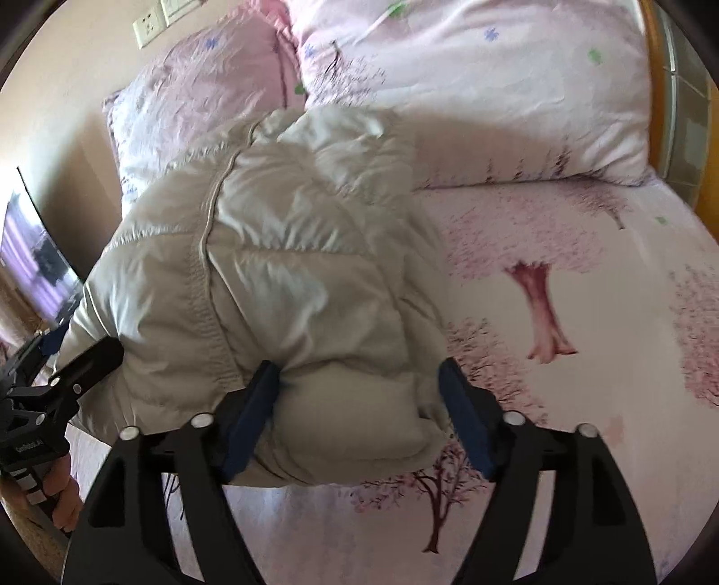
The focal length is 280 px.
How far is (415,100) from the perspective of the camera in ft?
0.964

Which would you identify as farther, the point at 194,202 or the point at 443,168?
the point at 443,168

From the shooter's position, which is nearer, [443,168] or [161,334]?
[161,334]

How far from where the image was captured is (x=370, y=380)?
0.102 metres

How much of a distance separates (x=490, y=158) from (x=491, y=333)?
0.810 feet

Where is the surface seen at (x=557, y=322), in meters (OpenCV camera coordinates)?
(0.160, 0.021, 0.182)

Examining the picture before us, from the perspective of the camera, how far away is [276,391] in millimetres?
100

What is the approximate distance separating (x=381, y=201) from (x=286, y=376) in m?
0.092

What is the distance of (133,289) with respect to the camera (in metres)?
0.106

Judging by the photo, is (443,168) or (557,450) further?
(443,168)

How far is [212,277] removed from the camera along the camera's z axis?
0.113m

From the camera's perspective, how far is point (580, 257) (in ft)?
0.708

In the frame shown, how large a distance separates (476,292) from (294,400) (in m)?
0.182

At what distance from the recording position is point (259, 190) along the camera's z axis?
13.2 cm

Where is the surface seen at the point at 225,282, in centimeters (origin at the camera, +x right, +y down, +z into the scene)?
(-5.7, -0.6, 11.0)

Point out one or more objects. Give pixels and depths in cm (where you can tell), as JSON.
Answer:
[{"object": "pink tree-printed bedsheet", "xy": [584, 293], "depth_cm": 18.9}, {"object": "wall socket", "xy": [150, 24]}]

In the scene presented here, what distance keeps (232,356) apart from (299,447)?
0.046 meters

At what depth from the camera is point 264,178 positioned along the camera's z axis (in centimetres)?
13.7
